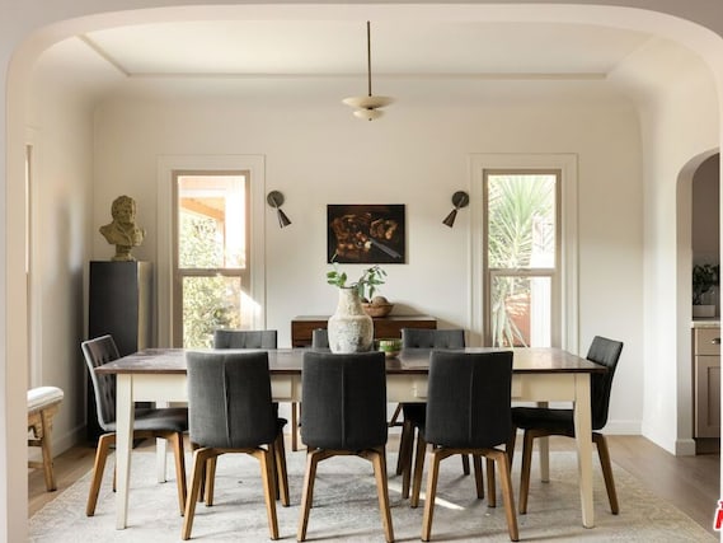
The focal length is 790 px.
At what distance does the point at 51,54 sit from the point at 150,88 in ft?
3.77

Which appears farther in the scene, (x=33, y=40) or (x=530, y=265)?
(x=530, y=265)

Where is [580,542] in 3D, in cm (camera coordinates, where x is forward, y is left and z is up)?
(386, -106, -132)

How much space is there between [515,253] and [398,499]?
2703mm

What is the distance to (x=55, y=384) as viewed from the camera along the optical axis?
18.9 ft

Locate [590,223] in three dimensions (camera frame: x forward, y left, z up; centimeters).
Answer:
(650, -188, 40)

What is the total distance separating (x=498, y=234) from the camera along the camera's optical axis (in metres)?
6.56

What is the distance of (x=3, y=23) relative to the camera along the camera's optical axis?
9.93ft

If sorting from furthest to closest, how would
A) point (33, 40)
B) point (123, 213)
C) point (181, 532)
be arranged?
1. point (123, 213)
2. point (181, 532)
3. point (33, 40)

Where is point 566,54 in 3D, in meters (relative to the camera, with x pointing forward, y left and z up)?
(5.43, -1.40, 1.49)

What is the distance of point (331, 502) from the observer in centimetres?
449

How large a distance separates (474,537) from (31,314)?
3.39 meters

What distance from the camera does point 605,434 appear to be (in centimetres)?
644

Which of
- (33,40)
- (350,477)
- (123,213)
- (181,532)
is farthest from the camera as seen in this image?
(123,213)

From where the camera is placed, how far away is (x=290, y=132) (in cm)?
651

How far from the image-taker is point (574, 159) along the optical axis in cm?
650

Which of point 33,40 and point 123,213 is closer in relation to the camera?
point 33,40

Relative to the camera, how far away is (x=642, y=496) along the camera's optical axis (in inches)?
183

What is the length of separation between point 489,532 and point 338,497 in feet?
3.20

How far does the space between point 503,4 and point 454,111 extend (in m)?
3.50

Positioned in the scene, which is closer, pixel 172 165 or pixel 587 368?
pixel 587 368

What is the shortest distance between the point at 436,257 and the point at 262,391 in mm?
2975

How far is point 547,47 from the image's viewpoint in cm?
526
